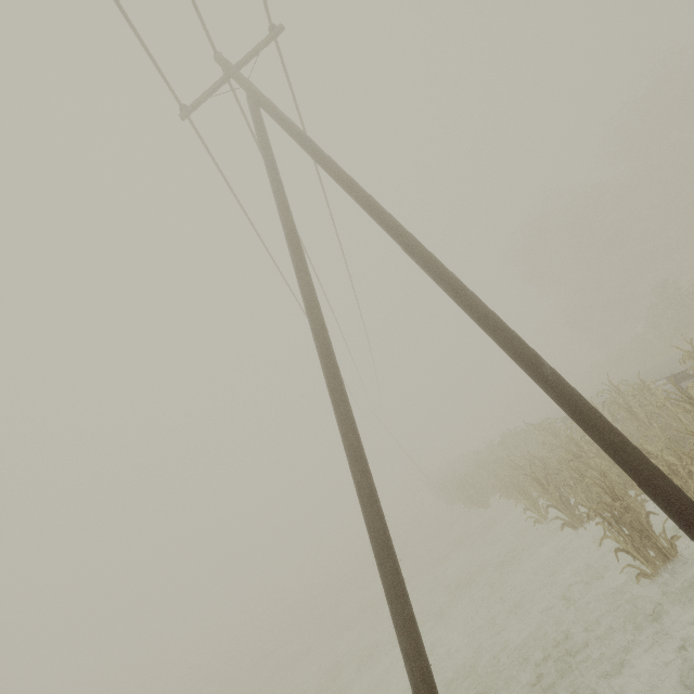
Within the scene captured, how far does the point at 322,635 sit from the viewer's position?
18438 mm

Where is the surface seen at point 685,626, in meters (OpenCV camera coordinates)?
(4.74, 3.91, 4.86)

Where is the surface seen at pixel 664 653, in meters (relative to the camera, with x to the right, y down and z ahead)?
(4.32, 4.17, 4.72)

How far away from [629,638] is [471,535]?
39.0 ft

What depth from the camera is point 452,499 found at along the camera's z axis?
25.1 metres

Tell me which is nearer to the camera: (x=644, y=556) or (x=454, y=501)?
(x=644, y=556)

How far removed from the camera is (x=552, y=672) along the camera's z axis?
5715mm

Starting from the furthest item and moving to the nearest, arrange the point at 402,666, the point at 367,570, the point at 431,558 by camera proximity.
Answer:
the point at 367,570 > the point at 431,558 > the point at 402,666

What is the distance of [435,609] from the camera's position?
11328 mm

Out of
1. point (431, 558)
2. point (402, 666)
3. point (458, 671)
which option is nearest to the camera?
point (458, 671)

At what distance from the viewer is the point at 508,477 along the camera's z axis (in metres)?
17.0

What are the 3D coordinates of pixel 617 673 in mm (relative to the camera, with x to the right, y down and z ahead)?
(3834, 4634, 4918)

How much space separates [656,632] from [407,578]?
14.3 m

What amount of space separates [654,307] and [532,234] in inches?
776

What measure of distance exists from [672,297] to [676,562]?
23.2 m

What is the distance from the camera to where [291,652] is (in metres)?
20.0

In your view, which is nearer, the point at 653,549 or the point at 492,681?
the point at 653,549

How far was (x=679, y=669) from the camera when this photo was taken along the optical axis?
440 cm

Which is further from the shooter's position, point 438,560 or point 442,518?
point 442,518

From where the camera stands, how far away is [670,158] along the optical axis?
3119 cm
